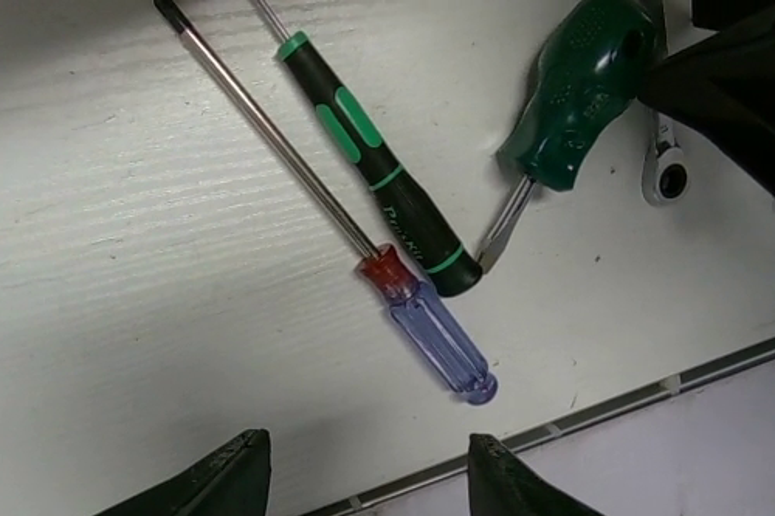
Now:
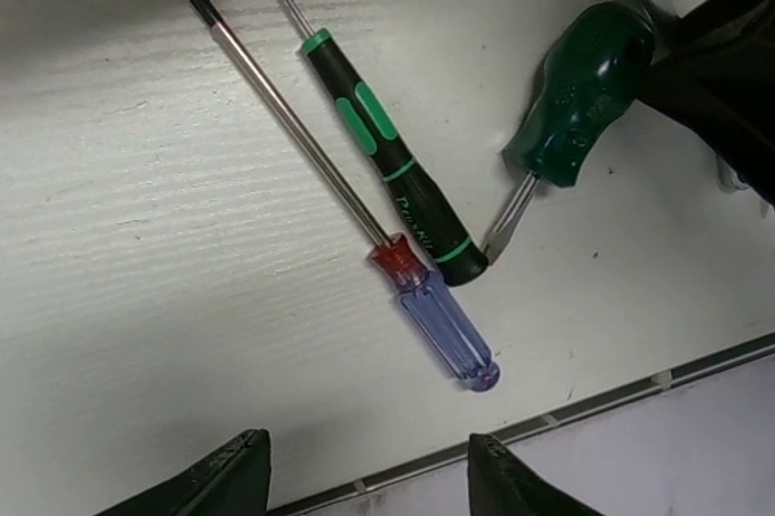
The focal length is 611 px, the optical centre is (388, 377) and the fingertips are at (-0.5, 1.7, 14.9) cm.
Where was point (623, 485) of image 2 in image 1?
[631, 493]
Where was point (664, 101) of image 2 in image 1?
[669, 103]
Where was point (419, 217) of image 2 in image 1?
[407, 227]
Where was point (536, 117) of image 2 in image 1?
[530, 118]
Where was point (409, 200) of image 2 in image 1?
[397, 210]
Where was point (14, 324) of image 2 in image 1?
out of view
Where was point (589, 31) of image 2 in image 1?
[585, 24]
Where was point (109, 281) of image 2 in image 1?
[85, 303]
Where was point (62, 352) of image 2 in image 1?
[41, 375]
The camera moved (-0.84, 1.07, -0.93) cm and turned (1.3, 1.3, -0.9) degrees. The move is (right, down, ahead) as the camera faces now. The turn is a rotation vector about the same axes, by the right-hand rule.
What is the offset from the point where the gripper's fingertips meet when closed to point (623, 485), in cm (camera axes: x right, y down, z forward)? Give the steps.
Same point in image 1: (631, 493)
Lens distortion: small
With the camera's turn undone = (631, 493) rotated by (-1.3, -1.3, 0.9) degrees = (614, 510)
Shift in y = 510 − 485 = 25 px
Pixels from centre = 510 − 377 = 133 px
Depth = (focal length × move down − pixels from centre × move ahead) / shift = (611 × 1.07 − 133 × (-0.93)) / 25 = (653.77 − (-123.69)) / 25 = 777.46 / 25 = 31.1 cm
Right of the camera = (x − centre x) × depth / focal length = (623 − 388) × 31.1 / 611 = 12.0 cm
Down from the camera = (y − centre y) × depth / focal length = (485 − 377) × 31.1 / 611 = 5.5 cm
Offset = (right, down, depth) − fingertips = (12.0, 5.5, 31.1) − (-0.5, 1.7, 14.9) = (12.5, 3.8, 16.2) cm
Between the fingers? no
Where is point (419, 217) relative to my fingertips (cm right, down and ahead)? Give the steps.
Same point in image 1: (407, 227)
Lens distortion: small
With the camera's turn undone = (407, 227) rotated by (-1.3, -1.3, 0.9) degrees = (395, 242)
Shift in y = 242 − 217 = 25 px
Pixels from centre = 242 − 377 = -135 px
Depth = (focal length × move down − pixels from centre × move ahead) / shift = (611 × 1.07 − (-135) × (-0.93)) / 25 = (653.77 − 125.55) / 25 = 528.22 / 25 = 21.1 cm
Right of the camera = (x − centre x) × depth / focal length = (419 − 388) × 21.1 / 611 = 1.1 cm
Down from the camera = (y − centre y) × depth / focal length = (217 − 377) × 21.1 / 611 = -5.5 cm
Offset = (right, down, depth) − fingertips = (1.1, -5.5, 21.1) − (-0.5, 1.7, 14.9) = (1.6, -7.2, 6.2) cm
Between the fingers? no
